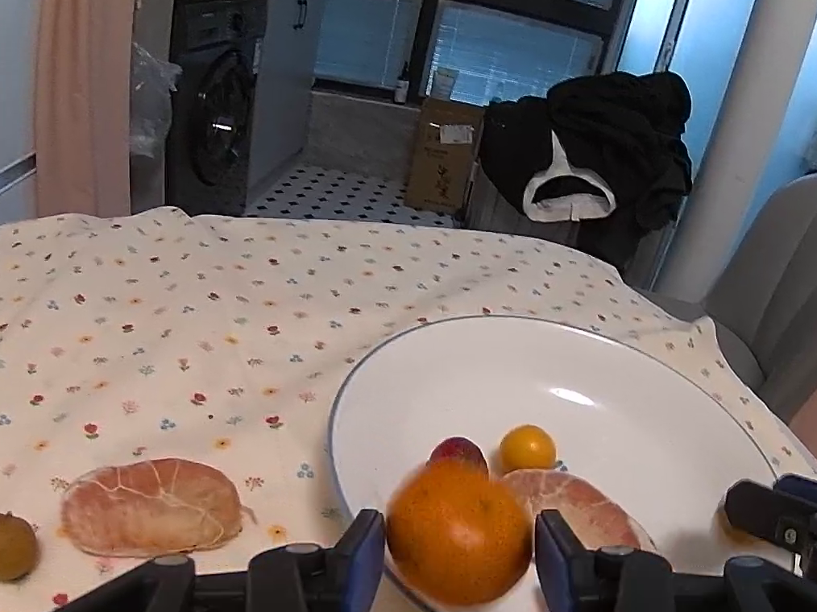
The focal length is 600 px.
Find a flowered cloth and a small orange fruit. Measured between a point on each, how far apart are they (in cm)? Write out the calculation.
Flowered cloth: at (108, 342), depth ≈ 28.6 cm
Small orange fruit: at (528, 449), depth ≈ 25.8 cm
Difference in the image plane ≈ 22.7 cm
Depth difference = 28.6 - 25.8 = 2.8 cm
Straight-line distance = sqrt(difference in the image plane^2 + depth difference^2) = sqrt(22.7^2 + 2.8^2) = 22.9 cm
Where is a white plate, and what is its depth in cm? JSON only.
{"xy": [630, 390], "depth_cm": 31.1}
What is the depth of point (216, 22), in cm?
134.3
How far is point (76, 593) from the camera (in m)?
0.175
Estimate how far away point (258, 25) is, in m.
1.611
